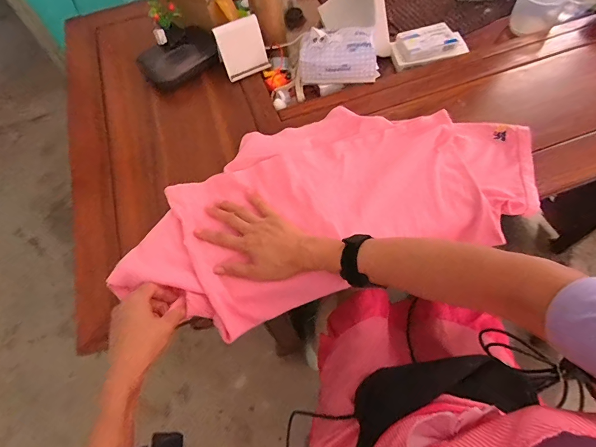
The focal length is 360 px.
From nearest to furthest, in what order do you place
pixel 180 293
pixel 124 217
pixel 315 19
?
pixel 180 293 < pixel 124 217 < pixel 315 19

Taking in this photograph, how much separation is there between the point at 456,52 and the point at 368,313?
1.772 feet

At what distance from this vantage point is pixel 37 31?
1323 mm

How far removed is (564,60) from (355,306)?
0.64 m

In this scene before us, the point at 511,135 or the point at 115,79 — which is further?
the point at 115,79

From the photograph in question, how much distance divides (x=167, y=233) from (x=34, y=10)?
131.2 centimetres

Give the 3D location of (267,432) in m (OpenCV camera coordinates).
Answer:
(-0.094, 0.638, 1.086)

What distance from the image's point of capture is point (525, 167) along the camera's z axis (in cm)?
57.1

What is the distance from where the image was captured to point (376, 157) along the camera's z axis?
58.3cm

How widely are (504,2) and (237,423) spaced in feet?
4.43

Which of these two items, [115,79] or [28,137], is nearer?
[115,79]

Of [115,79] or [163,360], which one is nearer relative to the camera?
[115,79]

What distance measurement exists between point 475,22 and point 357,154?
50.8 cm

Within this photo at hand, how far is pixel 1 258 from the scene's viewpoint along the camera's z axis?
137.6cm

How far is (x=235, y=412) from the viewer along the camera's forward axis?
1.12 metres

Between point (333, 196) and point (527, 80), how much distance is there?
49.0 cm

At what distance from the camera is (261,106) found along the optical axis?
662 mm

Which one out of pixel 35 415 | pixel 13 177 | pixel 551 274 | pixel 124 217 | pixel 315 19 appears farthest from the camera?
pixel 13 177

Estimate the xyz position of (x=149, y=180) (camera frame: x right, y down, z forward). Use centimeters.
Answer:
(-25.1, -7.3, 59.8)

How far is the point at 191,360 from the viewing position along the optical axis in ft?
3.86

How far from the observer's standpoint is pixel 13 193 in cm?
147.4

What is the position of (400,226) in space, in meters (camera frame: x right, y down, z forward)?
(0.154, 0.004, 0.536)

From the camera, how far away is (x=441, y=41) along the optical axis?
2.287 feet
